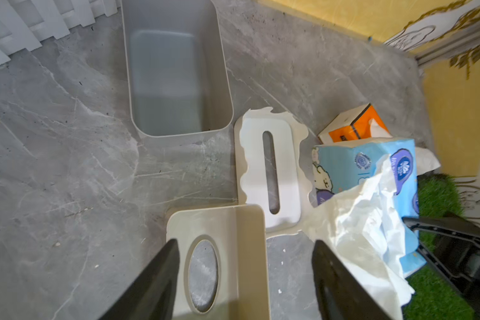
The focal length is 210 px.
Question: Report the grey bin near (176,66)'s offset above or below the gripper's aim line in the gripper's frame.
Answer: In gripper coordinates, the vertical delta from the gripper's pointing axis to the grey bin is 0.8 inches up.

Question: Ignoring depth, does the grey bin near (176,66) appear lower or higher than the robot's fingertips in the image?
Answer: In the image, the grey bin near (176,66) appears higher than the robot's fingertips.

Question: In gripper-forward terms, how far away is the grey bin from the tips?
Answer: The axial distance from the jaws to the grey bin is 11.8 inches.

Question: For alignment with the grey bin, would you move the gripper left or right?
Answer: In this image, the grey bin sits on the gripper's left.

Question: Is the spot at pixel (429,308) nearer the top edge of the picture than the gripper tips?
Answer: No.

